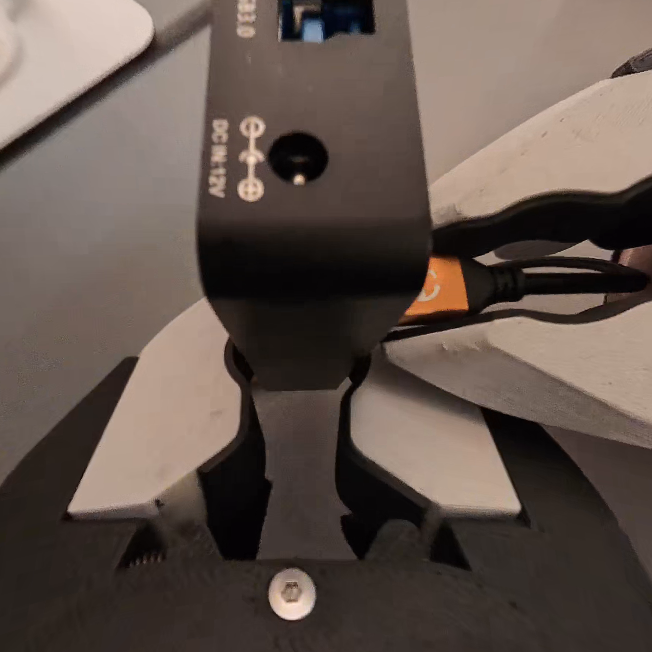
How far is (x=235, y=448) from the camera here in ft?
0.236

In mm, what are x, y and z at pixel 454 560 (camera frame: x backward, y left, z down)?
(-62, -18, 34)

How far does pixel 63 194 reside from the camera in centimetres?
22.1

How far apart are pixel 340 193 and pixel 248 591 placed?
0.159 feet

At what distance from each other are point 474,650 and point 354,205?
51mm

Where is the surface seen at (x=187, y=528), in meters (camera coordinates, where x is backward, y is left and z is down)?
(-0.064, 0.022, 0.031)

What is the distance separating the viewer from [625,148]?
0.072m

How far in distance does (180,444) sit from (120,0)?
33.4 cm

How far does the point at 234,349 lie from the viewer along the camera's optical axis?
96 millimetres

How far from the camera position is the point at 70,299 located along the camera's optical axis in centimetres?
20.1

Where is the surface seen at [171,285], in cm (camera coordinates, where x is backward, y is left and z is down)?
(-20.6, 8.1, -2.2)

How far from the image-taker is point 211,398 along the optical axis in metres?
0.082

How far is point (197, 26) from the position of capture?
26.3cm

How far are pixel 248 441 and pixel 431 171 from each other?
0.204 metres

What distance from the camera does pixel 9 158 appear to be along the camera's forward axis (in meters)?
0.228

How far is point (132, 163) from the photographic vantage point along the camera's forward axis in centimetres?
22.8
